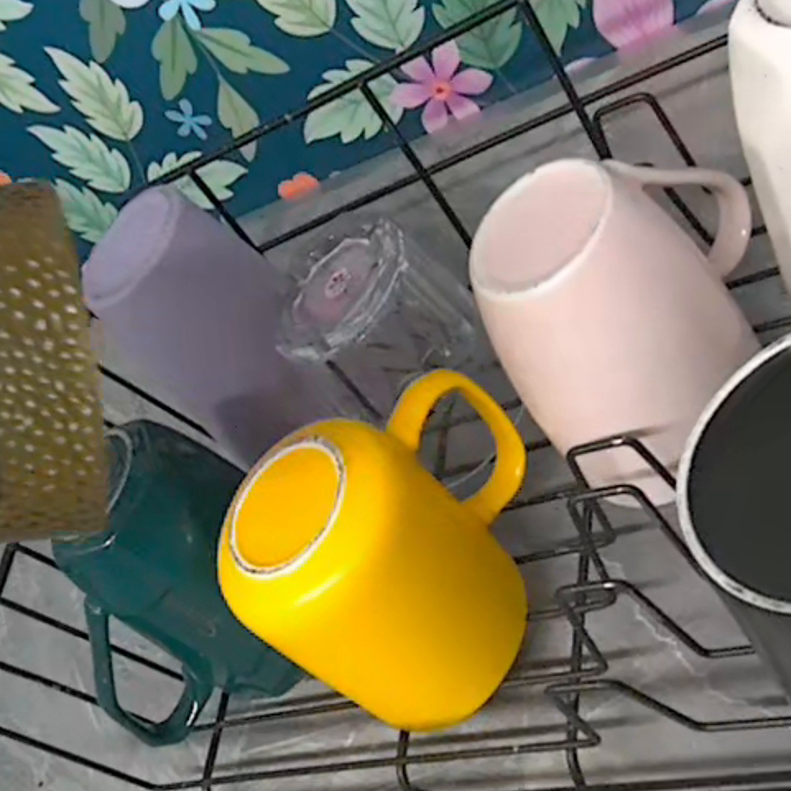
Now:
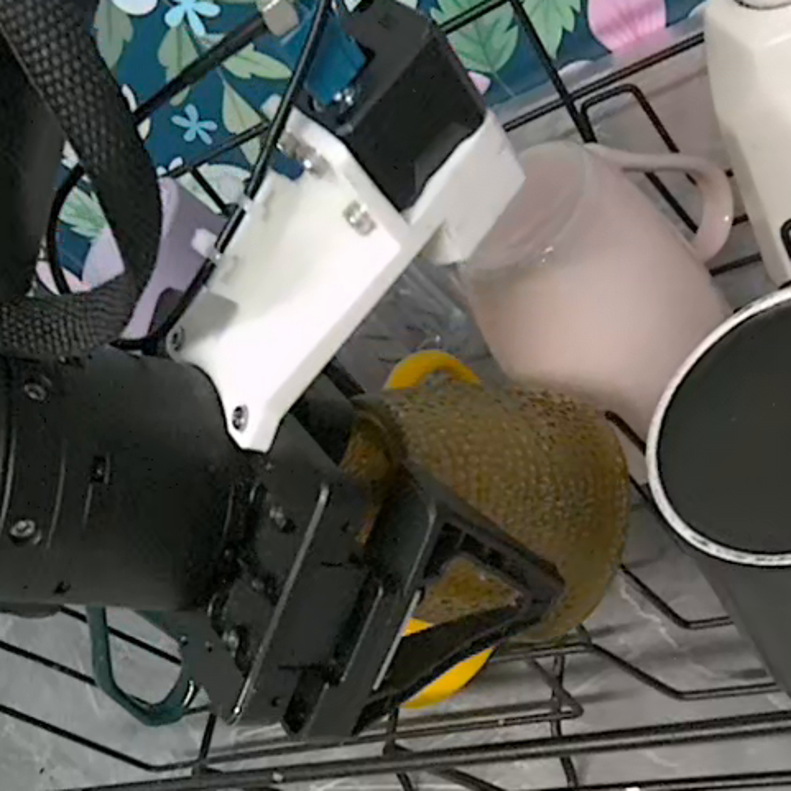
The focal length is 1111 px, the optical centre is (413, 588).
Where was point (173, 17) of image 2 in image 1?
[167, 10]
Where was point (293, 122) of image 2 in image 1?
moved
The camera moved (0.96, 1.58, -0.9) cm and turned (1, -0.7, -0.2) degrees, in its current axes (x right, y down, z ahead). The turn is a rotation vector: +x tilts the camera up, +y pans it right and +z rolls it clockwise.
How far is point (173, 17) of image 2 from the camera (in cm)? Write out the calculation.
Same point in image 1: (167, 10)
Lens distortion: small, but non-square pixels can throw off triangulation
Depth by eye ≈ 67.8 cm
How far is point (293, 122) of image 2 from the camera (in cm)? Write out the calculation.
Same point in image 1: it moved, so can't triangulate
Depth by eye ≈ 24.7 cm
